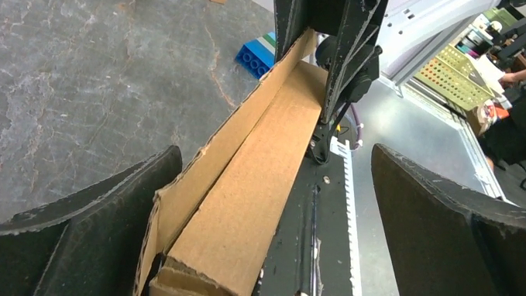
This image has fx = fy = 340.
<question>What lateral offset do the fingertips have to make up to be aligned with the box near 218,208?</question>
<answer>21mm to the left</answer>
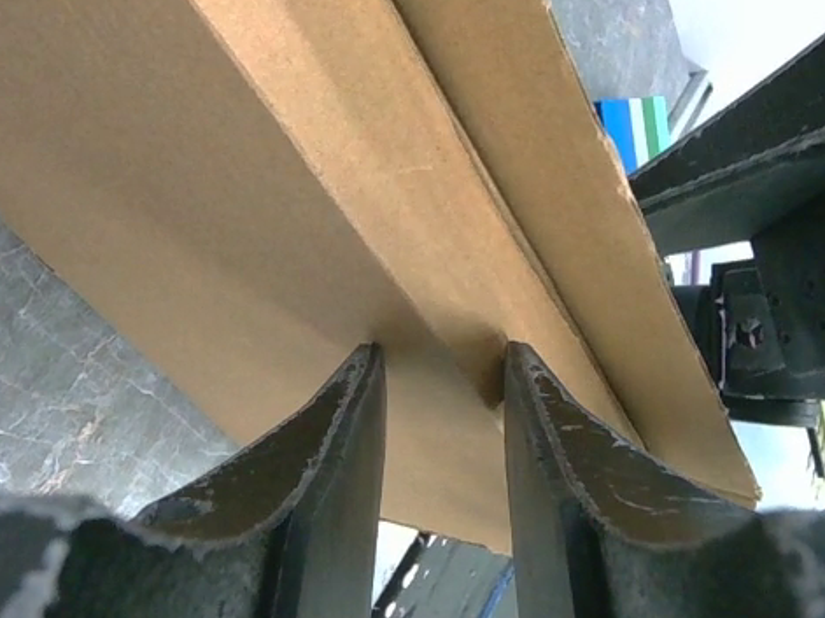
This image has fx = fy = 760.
<question>What lateral offset do the fingertips have to make up to be aligned with the box near 86,2?</question>
<answer>49mm to the left</answer>
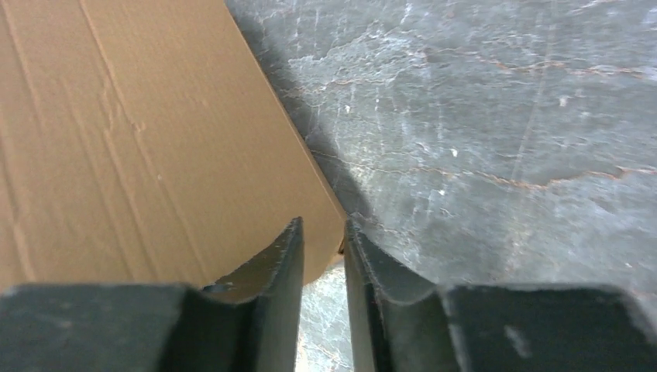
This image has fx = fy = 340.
<question>What lateral offset do the fingertips have to make up to be aligned with the small cardboard box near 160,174?</question>
<answer>81mm to the left</answer>
